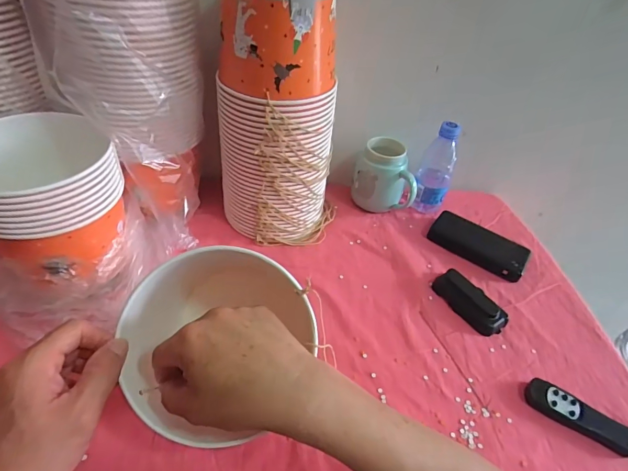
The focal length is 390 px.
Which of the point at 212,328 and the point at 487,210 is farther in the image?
the point at 487,210

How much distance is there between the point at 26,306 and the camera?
0.451m

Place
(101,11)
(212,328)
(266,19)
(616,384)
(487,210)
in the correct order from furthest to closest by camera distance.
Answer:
(487,210) → (616,384) → (266,19) → (101,11) → (212,328)

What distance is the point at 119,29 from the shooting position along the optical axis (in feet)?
1.266

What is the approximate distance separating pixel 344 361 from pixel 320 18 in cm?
40.6

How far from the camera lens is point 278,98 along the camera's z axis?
18.38 inches

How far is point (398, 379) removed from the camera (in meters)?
0.472

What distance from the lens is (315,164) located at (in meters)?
0.557

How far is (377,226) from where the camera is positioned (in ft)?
2.180

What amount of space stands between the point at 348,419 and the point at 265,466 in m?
0.181

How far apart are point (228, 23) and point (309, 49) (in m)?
0.097

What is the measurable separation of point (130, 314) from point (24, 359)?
0.077 m

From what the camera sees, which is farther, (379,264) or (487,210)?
(487,210)

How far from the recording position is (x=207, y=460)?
38.9 centimetres

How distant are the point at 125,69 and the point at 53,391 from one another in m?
0.315

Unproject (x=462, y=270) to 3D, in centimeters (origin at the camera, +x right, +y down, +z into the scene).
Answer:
(23.5, 5.5, 61.4)

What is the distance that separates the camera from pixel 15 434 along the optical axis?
24.0 cm

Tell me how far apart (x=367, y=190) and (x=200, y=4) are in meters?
0.358

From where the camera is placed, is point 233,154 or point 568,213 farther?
point 568,213

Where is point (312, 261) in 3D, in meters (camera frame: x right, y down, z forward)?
(-0.002, 0.040, 0.592)

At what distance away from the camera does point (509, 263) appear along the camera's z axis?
0.614 metres

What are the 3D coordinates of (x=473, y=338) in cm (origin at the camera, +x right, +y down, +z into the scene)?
(21.6, 14.0, 52.6)

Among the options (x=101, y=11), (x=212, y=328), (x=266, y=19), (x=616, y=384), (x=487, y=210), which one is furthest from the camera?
(x=487, y=210)
